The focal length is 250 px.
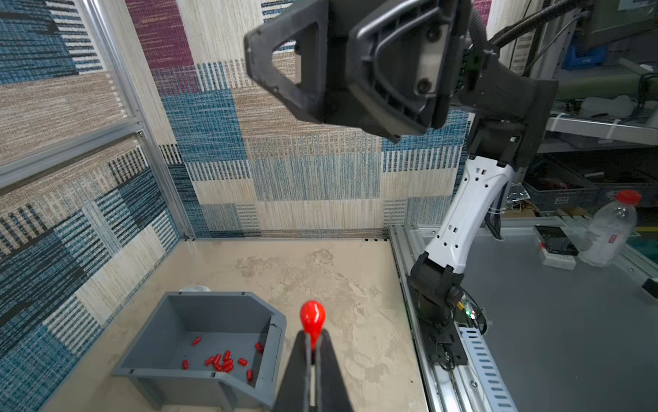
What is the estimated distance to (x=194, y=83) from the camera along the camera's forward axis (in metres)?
0.63

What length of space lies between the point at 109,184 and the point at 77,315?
0.969 ft

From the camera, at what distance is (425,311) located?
0.51 metres

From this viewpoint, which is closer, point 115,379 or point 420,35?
point 420,35

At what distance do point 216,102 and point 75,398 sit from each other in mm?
667

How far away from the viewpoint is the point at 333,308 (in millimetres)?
580

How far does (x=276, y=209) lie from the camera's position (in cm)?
81.0

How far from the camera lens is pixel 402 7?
100 mm

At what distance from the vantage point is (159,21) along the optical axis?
22.20 inches

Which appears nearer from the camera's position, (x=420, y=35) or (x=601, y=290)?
(x=420, y=35)

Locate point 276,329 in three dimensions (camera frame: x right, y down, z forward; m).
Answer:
(-0.106, 0.227, 0.482)

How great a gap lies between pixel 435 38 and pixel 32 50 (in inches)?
29.42

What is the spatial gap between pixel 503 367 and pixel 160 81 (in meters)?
0.98

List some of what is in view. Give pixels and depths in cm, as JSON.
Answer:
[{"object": "red cap", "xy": [311, 314], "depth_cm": 9.0}, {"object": "spare caps", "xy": [221, 363], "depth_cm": 48.6}, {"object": "grey bin", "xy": [188, 382], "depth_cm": 37.5}]

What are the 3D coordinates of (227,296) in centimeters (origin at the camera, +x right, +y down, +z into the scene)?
(-20.5, 17.0, 48.6)

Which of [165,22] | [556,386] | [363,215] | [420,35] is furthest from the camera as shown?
[363,215]

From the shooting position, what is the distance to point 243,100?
2.098 feet

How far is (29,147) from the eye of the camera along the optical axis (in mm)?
444
